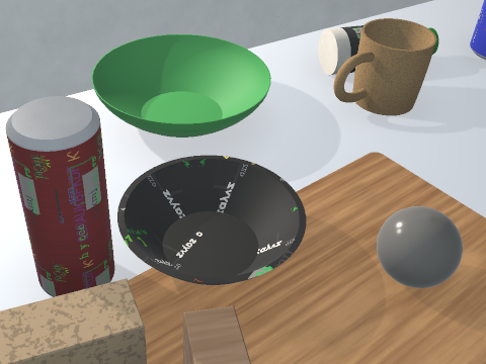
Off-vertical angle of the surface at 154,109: 90 degrees
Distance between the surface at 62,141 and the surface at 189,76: 32.1cm
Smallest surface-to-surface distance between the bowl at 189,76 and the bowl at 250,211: 3.8cm
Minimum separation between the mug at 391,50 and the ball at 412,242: 17.4cm
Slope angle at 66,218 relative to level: 90 degrees
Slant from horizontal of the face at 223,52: 58 degrees
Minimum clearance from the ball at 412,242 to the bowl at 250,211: 5.1cm
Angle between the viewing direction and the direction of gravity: 51 degrees
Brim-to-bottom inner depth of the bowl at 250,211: 3.2cm
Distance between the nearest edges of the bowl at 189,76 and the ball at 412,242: 15.8cm
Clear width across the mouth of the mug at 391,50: 6.6cm
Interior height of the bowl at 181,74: 4.3cm
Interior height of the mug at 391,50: 7.0cm
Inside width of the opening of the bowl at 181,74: 16.5cm
